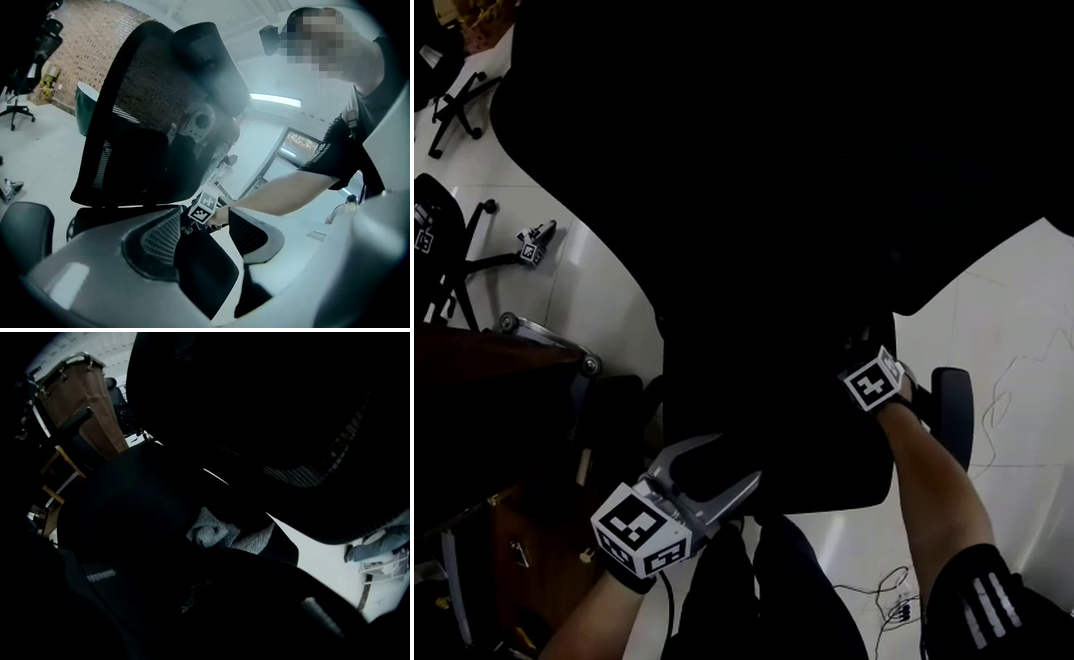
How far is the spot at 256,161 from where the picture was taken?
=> About 2.35 m.
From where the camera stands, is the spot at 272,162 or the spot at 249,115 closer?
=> The spot at 272,162.
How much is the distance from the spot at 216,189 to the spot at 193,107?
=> About 2.55 m.
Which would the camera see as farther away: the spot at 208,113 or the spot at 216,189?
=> The spot at 216,189.
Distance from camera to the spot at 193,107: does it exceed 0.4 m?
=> No.
